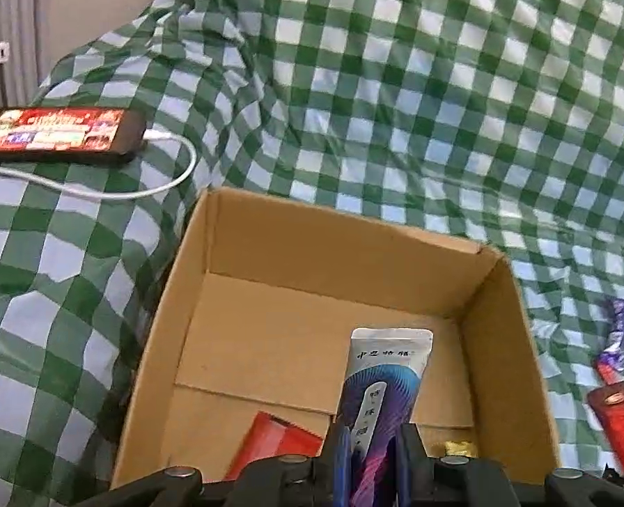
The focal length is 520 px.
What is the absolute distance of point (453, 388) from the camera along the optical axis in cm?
45.8

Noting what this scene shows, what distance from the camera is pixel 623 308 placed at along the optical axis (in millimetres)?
592

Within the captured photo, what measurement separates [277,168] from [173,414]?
1.262 ft

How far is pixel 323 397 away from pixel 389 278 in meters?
0.133

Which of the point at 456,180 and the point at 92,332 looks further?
the point at 456,180

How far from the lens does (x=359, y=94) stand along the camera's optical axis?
2.215 ft

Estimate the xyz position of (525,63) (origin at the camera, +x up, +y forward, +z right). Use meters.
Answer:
(0.264, 0.627, 0.278)

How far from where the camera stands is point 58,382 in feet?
0.913

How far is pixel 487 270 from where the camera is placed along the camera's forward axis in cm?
46.8

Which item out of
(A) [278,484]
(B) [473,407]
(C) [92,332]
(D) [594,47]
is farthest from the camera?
(D) [594,47]

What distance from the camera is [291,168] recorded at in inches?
27.28

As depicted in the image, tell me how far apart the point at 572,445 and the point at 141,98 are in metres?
0.554

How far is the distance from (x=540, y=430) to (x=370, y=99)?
48.6 cm

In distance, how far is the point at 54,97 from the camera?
1.465ft

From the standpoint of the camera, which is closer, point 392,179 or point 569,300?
point 569,300

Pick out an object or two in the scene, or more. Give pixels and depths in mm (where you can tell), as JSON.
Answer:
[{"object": "red packet", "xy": [278, 440], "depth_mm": 385}, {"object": "green checked cover", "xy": [459, 88], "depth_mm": 657}, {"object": "purple-and-silver sachet", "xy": [379, 402], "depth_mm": 130}, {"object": "lit phone", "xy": [53, 135], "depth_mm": 383}, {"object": "cardboard box", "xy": [501, 332], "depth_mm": 432}, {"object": "white cable", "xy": [111, 197]}]

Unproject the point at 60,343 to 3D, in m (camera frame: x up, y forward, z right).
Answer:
(-0.051, 0.290, -0.156)

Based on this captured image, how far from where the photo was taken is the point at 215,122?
547mm
